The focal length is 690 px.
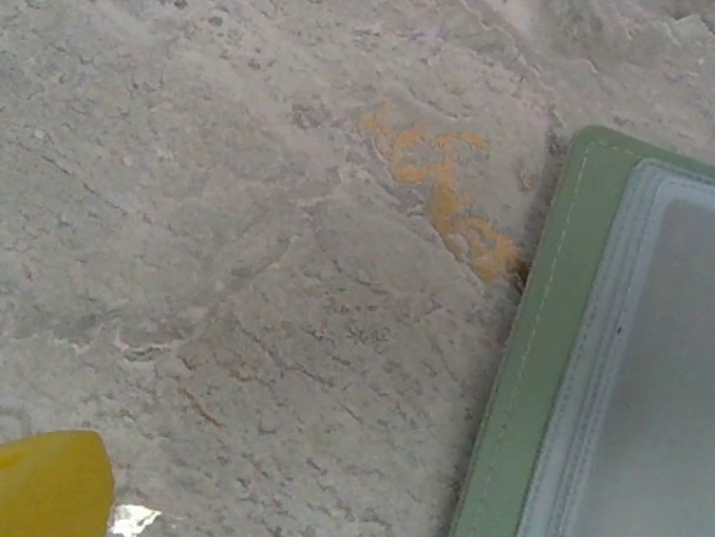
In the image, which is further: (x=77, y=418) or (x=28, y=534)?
(x=77, y=418)

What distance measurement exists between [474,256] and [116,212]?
0.246ft

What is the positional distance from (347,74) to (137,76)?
0.044 meters

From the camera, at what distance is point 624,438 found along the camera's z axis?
14.4cm

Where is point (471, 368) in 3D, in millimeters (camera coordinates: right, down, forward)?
(24, 21, 145)

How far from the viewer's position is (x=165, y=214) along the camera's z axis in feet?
0.478

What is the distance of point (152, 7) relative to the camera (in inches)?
5.65

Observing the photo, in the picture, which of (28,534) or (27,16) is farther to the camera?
(27,16)

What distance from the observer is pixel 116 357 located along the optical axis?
0.148 meters

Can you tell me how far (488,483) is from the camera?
14.6 cm

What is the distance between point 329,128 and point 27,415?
86 millimetres

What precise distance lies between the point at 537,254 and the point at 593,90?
0.037 m

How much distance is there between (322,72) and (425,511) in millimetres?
94

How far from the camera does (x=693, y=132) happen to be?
5.53 inches

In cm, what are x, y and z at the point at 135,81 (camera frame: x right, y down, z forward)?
(-4.6, -3.9, 14.4)

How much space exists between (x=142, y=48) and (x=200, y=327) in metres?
0.060

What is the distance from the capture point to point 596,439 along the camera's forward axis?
145 millimetres

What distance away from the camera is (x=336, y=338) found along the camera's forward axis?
14.6 cm

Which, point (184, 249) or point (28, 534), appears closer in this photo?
point (28, 534)

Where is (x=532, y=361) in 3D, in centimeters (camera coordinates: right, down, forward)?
(3.7, 1.9, 14.4)

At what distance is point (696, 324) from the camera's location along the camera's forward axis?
5.61 inches
